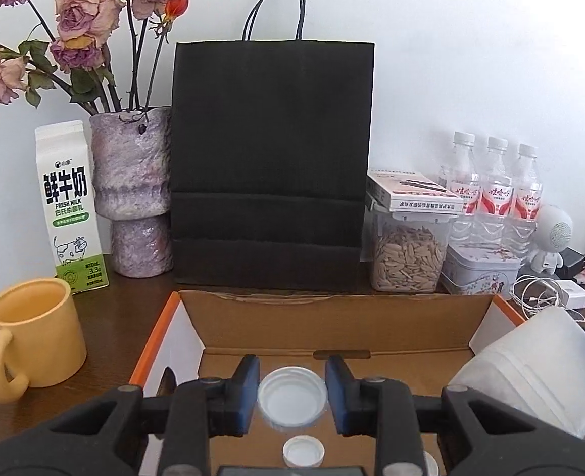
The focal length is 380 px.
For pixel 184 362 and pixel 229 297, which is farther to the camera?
pixel 229 297

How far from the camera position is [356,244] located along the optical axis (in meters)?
0.488

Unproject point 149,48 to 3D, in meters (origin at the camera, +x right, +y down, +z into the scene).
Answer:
(-0.218, -0.296, 0.501)

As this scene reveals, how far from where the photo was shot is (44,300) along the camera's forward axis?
0.332m

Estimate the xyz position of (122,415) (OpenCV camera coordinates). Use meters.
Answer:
(-0.040, 0.040, 0.074)

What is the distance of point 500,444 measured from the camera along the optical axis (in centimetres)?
5.8

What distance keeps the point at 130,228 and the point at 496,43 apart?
634 mm

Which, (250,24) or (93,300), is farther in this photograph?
(250,24)

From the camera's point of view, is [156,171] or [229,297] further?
[156,171]

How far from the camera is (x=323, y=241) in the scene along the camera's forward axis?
0.489 metres

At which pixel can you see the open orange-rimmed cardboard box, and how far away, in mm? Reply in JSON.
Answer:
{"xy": [335, 320], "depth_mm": 353}

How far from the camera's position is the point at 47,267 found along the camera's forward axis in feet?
2.085

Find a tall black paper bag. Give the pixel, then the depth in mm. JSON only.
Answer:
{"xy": [271, 163], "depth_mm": 463}

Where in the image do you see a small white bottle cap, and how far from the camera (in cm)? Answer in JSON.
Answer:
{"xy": [302, 451], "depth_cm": 24.0}

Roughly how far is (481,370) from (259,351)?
262mm

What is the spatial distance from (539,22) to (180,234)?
68.4 centimetres

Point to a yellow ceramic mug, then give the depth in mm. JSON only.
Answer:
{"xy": [34, 335], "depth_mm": 269}

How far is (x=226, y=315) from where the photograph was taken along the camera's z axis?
0.348 m

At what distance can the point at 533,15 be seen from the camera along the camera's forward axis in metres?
0.465

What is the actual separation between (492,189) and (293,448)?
0.473 metres

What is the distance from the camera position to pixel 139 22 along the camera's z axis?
0.390m

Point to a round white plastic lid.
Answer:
(291, 398)
